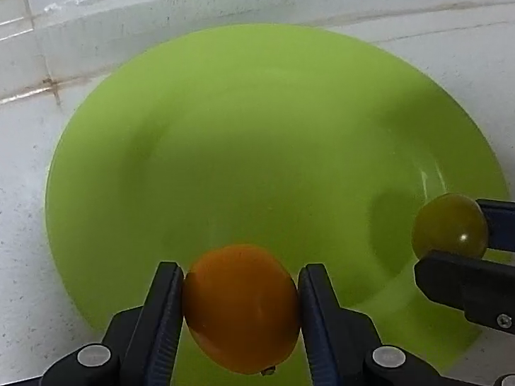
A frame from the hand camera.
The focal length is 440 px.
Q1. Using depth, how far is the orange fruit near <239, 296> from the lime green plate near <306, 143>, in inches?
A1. ~4.9 in.

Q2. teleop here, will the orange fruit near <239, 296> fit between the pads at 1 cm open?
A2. No.

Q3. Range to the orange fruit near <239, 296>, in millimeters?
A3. ~106 mm.

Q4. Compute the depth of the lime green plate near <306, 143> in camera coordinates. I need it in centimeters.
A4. ~21.7 cm.

